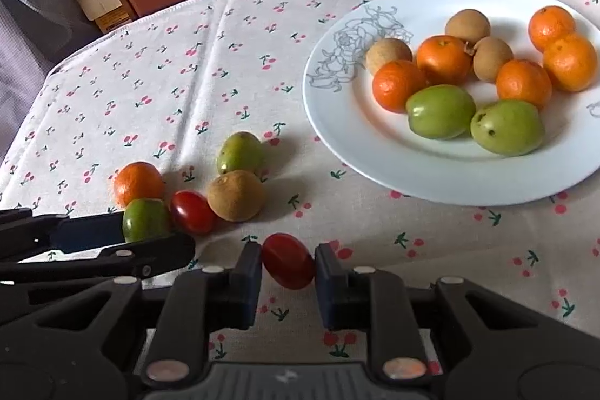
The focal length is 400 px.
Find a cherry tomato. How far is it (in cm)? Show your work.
Pixel: (193, 214)
Opposite edges: (174, 223), (208, 203)
Size in pixels = √((208 - 174)² + (223 - 203)²) = 39 px
Actual size ≈ 2.2 cm
Depth = focal length · actual size / size in pixels = 400 · 2.2 / 39 = 22.6 cm
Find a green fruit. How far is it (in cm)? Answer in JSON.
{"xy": [442, 110], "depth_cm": 18.4}
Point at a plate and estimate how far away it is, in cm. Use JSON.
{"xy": [586, 124], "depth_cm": 16.5}
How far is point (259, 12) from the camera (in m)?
0.351
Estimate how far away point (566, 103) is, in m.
0.181
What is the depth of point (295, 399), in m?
0.051
